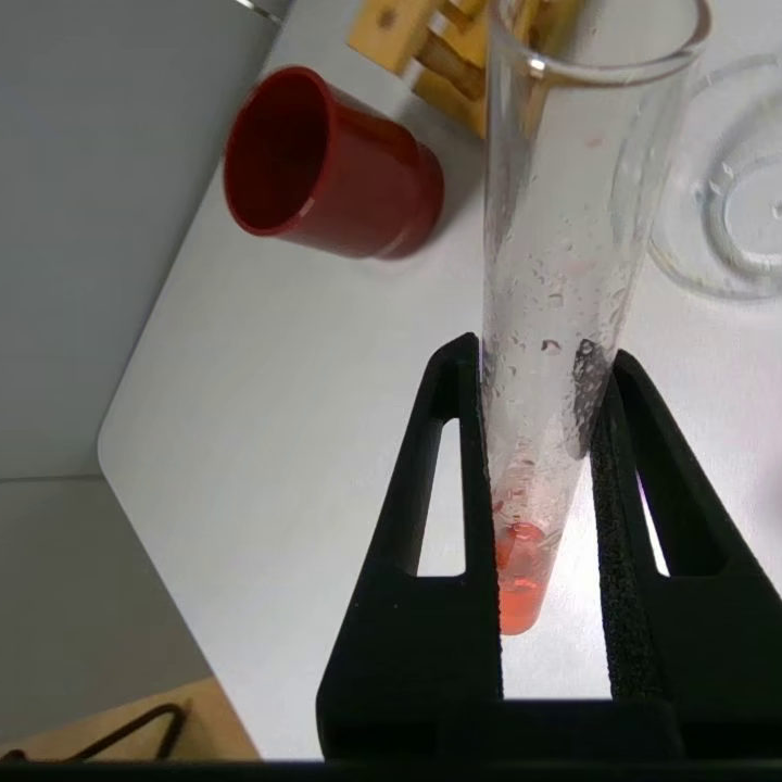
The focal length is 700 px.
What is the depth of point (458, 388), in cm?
12.1
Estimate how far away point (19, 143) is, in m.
0.43
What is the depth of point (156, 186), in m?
0.50
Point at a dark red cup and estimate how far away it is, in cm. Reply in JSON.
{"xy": [332, 177], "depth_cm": 31.6}
